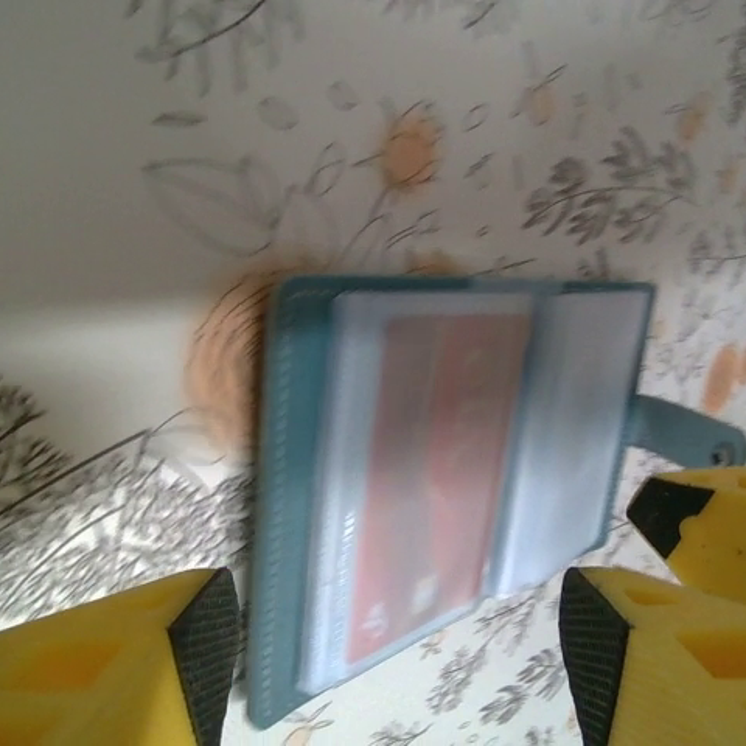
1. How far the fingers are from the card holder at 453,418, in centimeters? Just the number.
6
